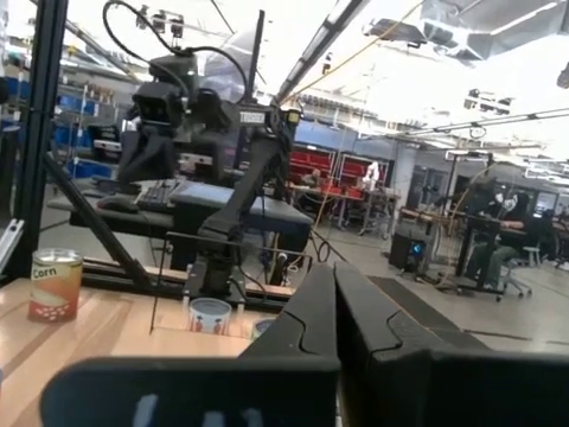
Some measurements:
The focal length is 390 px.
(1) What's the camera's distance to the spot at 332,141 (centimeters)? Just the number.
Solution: 524.6
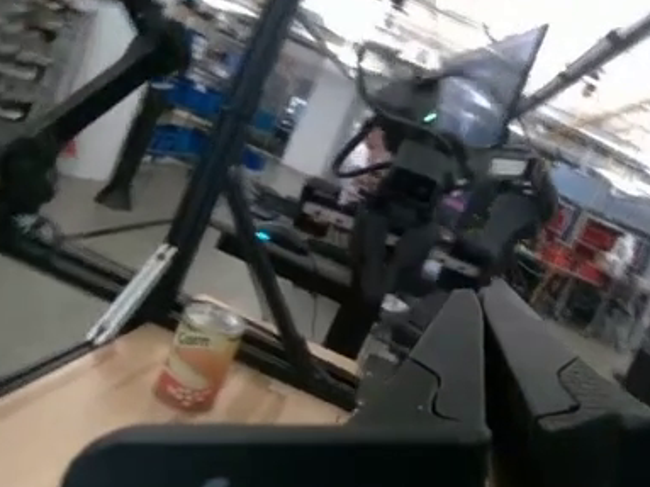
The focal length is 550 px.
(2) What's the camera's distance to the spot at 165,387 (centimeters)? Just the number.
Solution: 63.3
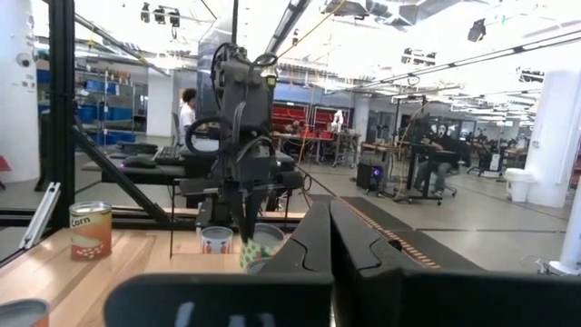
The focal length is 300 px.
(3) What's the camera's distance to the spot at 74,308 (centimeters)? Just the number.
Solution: 42.5
